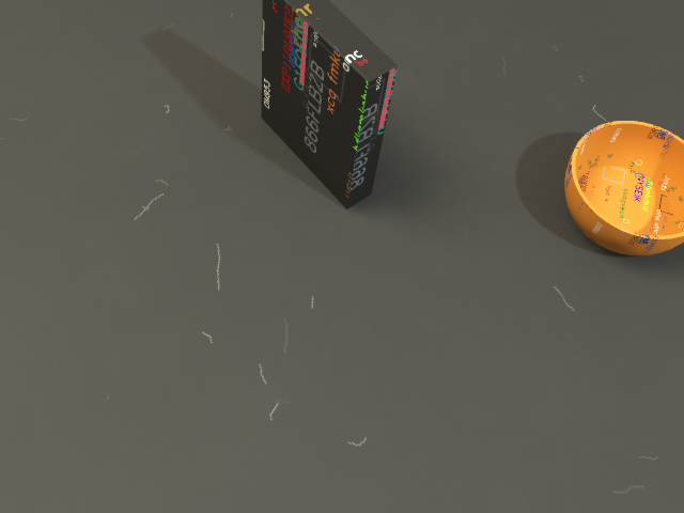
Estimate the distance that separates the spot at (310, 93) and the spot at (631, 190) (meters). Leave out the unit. 0.17
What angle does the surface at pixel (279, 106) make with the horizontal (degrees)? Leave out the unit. 90
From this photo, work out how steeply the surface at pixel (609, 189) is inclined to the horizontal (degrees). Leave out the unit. 0
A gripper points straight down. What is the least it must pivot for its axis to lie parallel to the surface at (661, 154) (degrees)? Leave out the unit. 12
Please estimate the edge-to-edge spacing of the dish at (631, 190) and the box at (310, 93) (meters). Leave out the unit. 0.09
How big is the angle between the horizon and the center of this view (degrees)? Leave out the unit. 59
